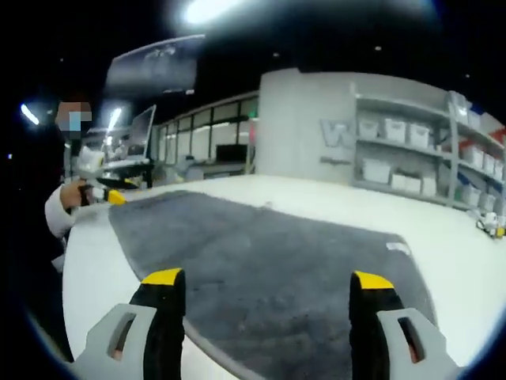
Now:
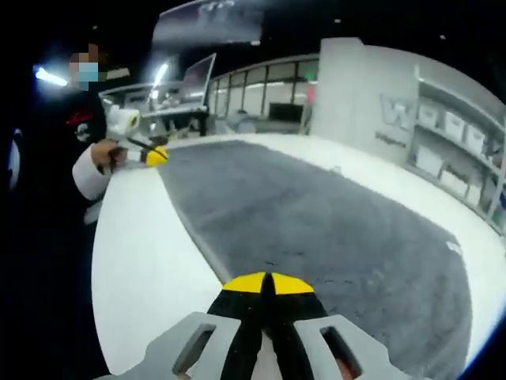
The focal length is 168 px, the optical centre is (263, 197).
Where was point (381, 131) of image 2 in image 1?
[325, 154]
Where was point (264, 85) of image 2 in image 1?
[210, 127]
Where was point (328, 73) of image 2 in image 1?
[269, 108]
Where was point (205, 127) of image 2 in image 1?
[151, 179]
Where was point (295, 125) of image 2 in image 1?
[241, 165]
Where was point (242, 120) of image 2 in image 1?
[189, 167]
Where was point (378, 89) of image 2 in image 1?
[317, 116]
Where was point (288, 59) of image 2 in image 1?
[231, 99]
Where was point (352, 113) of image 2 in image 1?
[294, 144]
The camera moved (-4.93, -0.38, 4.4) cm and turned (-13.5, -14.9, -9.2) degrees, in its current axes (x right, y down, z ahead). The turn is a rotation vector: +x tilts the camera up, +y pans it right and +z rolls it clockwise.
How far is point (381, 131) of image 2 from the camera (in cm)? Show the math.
Match in image 1: (325, 154)
Lens distortion: too large to triangulate
Depth ≈ 195.2 cm
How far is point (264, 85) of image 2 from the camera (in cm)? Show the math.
Match in image 1: (210, 127)
Lens distortion: too large to triangulate
Depth ≈ 384.7 cm
